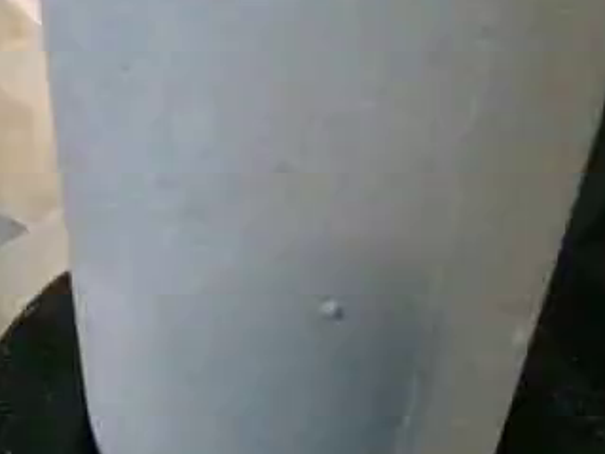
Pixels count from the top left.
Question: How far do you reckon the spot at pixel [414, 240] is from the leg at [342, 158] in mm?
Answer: roughly 8 millimetres

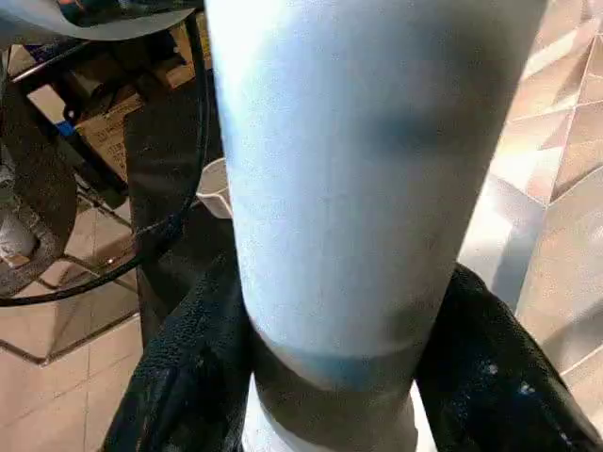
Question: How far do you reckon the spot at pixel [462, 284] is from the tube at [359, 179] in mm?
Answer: roughly 43 millimetres

